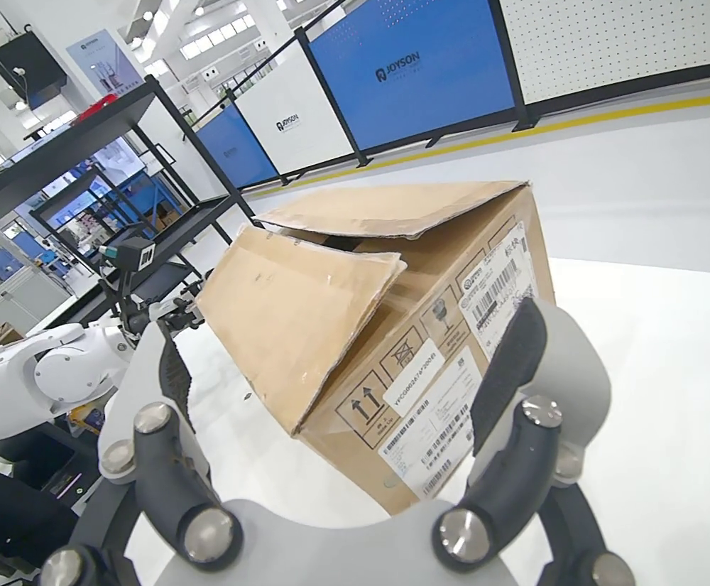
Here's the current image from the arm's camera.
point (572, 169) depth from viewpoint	155.9 cm.
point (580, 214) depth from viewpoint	131.9 cm.
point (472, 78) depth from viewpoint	219.1 cm.
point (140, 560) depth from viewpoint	37.6 cm.
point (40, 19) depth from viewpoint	257.2 cm.
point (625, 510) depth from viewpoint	21.5 cm.
